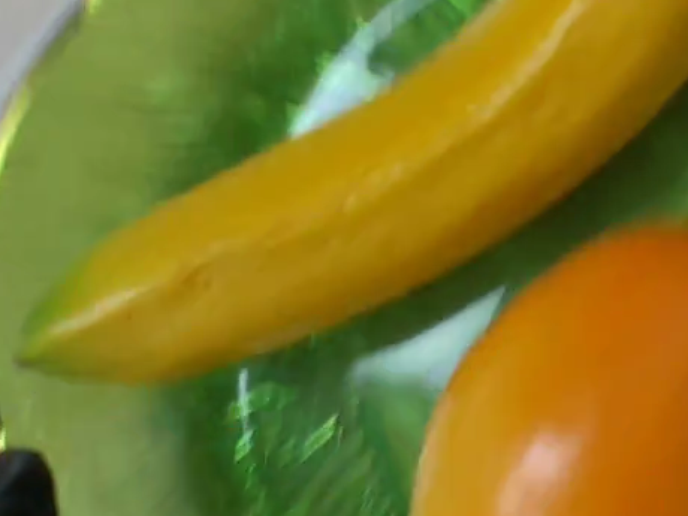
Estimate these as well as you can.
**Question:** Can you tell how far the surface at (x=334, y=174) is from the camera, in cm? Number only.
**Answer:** 23.2

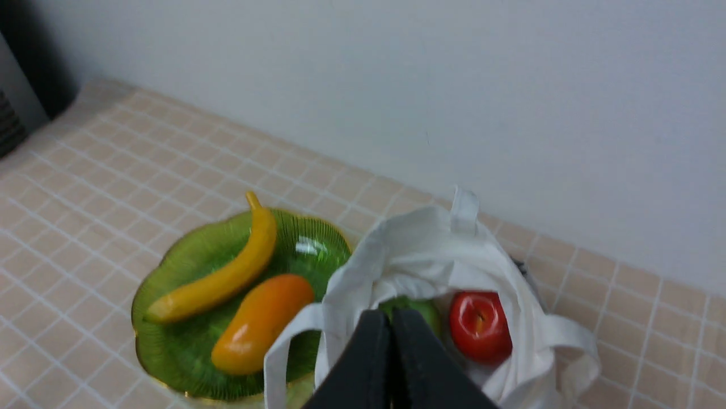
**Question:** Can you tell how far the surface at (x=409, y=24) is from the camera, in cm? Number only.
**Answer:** 54.9

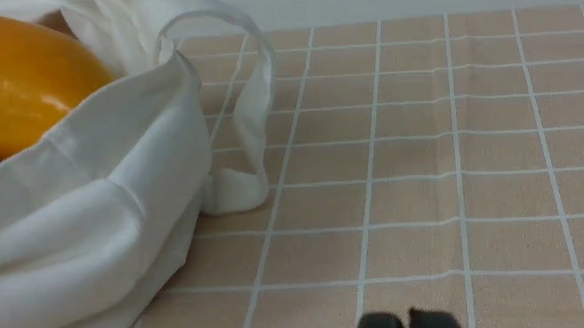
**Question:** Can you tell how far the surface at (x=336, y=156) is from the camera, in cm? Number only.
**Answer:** 46.4

